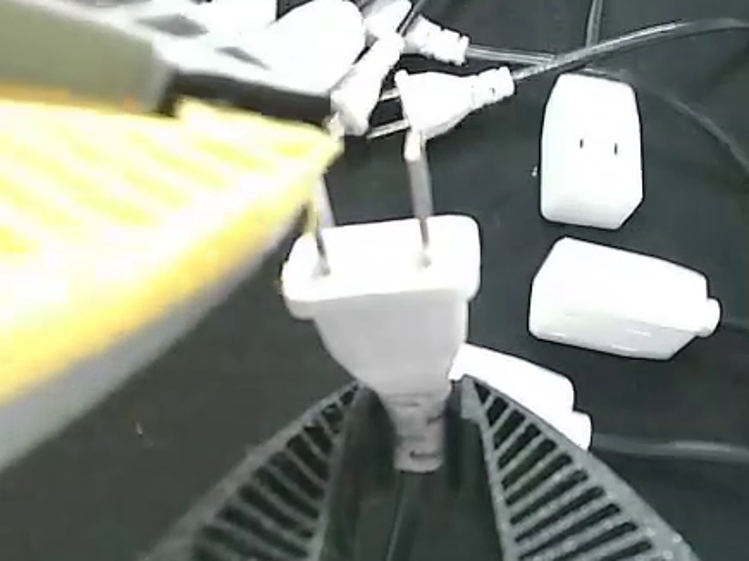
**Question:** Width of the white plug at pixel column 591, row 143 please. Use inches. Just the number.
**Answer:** 1.3

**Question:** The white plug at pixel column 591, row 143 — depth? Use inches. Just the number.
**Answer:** 10.1

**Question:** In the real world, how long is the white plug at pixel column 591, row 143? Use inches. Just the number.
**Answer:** 2.0

